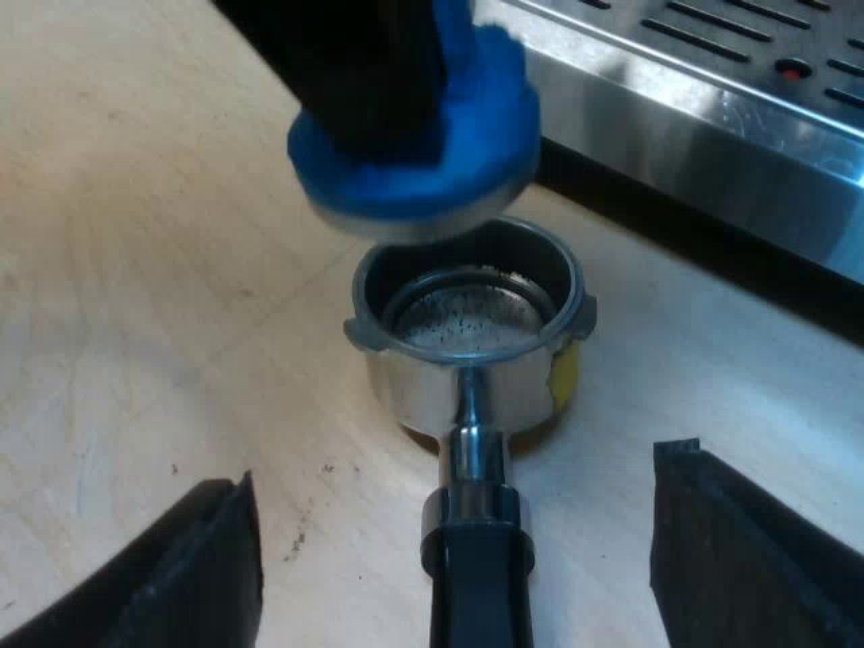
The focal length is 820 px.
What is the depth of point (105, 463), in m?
0.224
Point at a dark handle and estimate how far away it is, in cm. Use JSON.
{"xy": [478, 563], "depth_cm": 17.7}
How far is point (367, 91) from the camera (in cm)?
14.0
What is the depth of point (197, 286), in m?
0.268
